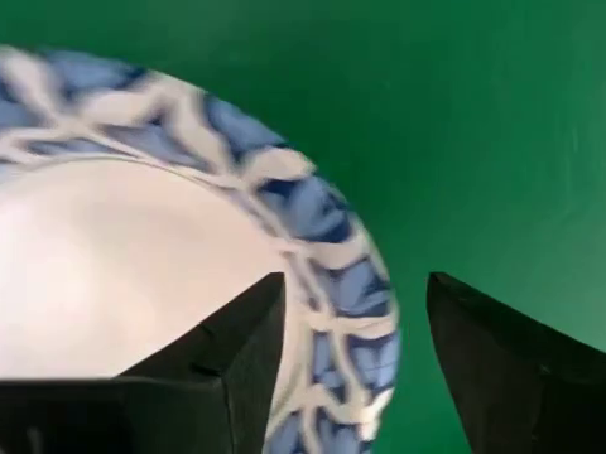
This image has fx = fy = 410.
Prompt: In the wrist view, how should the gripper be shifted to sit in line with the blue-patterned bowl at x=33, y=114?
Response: 82 mm left, then 47 mm up

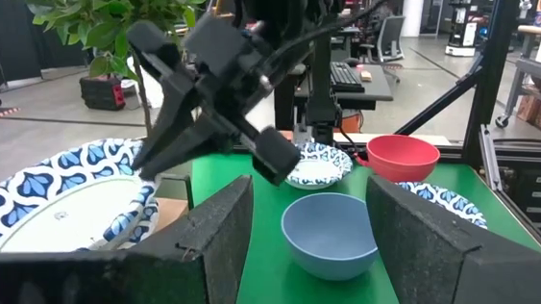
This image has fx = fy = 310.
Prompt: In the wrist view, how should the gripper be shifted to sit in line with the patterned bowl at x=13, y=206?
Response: 274 mm left, then 114 mm down

